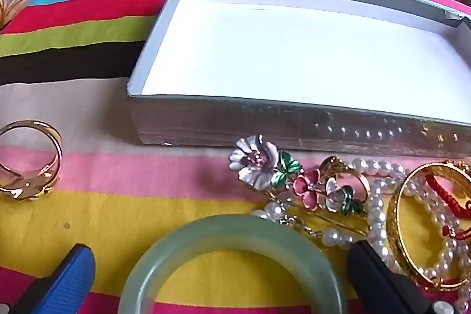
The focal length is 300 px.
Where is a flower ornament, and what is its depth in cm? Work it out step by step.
Position in the image: (256, 157)
Opposite edges: (242, 181), (266, 141)
Size in pixels = sqrt((266 - 242)^2 + (181 - 141)^2) = 47 px
Physical size ≈ 1.9 cm
Depth = focal length * physical size / size in pixels = 300 * 1.9 / 47 = 12.1 cm
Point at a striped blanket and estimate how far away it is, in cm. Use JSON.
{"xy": [73, 91], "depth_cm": 17.7}
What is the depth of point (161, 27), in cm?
16.8
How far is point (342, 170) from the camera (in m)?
0.12
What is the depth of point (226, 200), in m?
0.13
